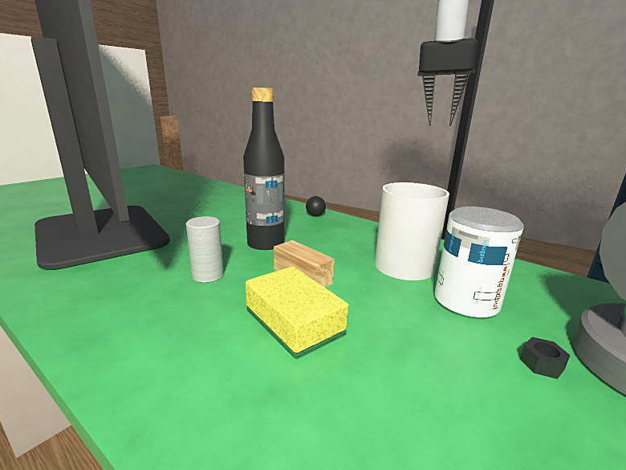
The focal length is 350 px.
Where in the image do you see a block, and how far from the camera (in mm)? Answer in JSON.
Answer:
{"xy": [304, 262], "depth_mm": 429}

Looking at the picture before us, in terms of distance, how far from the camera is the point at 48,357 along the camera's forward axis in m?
0.31

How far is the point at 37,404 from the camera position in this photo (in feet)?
3.36

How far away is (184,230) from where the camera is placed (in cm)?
60.3

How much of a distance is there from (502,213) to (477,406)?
0.21m

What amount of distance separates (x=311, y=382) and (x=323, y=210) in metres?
0.42

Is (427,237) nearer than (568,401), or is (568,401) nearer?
(568,401)

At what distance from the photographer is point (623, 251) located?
0.29 m

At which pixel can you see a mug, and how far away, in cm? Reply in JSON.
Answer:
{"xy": [410, 230], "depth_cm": 43.9}

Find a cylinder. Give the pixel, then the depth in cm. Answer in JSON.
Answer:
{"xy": [205, 249], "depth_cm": 42.6}

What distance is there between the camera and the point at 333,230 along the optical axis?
628 mm

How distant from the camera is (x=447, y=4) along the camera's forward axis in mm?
621

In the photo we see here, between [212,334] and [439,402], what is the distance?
21.7cm

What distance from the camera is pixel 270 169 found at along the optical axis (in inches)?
19.51

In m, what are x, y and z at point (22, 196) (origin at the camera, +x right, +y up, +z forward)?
(-0.627, 0.083, 0.759)

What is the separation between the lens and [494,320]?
0.39 m

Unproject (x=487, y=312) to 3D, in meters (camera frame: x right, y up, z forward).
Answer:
(0.191, -0.085, 0.380)

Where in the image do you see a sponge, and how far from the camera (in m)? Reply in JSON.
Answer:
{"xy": [296, 310], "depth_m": 0.327}

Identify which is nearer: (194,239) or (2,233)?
(194,239)

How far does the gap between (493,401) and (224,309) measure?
0.27 metres

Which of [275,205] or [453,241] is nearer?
[453,241]
